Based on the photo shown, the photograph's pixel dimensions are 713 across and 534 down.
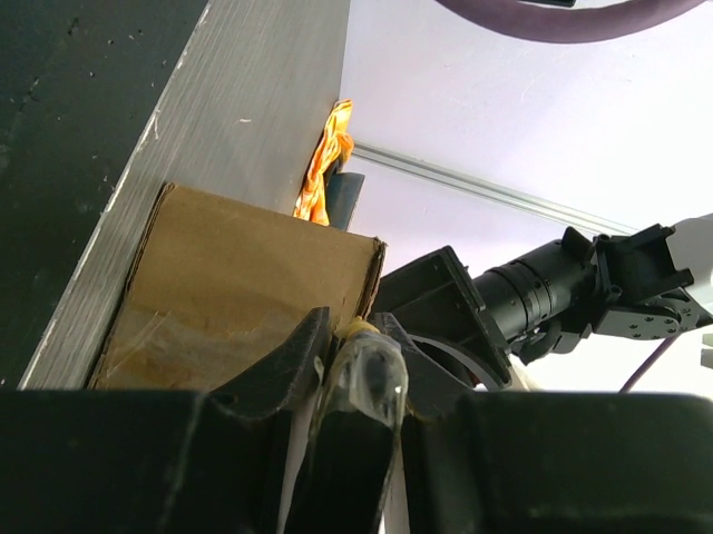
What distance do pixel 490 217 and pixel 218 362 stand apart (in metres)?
0.915

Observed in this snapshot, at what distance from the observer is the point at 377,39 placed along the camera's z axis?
0.684 meters

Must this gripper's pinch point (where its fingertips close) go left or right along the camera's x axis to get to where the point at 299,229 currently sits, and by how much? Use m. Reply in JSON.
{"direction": "left", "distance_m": 0.024}

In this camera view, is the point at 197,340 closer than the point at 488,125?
Yes

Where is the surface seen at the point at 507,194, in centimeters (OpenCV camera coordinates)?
(34.2, -16.6, 99.8)

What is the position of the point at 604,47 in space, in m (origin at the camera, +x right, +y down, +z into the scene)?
(0.344, -0.307, 0.602)

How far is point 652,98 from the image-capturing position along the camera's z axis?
663mm

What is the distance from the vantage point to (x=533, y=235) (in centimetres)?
101.3

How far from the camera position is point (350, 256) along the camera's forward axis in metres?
0.193

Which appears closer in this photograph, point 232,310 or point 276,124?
point 232,310

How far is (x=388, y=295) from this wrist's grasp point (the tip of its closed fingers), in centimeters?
14.9

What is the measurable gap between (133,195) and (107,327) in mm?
59

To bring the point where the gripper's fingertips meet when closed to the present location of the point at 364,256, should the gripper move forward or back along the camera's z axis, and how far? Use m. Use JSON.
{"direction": "forward", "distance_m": 0.043}

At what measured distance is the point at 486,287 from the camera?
0.342 metres

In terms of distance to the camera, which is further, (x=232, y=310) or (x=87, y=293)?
(x=232, y=310)

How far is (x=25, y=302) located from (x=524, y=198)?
3.312 feet

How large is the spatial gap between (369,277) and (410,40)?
0.602 meters

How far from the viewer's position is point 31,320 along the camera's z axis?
13.8 cm

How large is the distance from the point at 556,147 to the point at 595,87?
161 millimetres

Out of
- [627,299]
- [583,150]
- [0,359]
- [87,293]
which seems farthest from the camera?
[583,150]

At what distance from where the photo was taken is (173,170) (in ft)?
0.675

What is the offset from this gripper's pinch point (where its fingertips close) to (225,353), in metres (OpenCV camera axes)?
(-0.055, 0.020, 0.039)

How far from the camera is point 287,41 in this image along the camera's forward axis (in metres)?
0.332

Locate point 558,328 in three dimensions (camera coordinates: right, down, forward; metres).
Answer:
(0.173, 0.054, 0.375)

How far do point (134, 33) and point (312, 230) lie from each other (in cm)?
9.7

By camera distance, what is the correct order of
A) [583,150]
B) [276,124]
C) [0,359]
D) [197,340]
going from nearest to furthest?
1. [0,359]
2. [197,340]
3. [276,124]
4. [583,150]

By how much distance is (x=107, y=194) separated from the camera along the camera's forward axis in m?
0.158
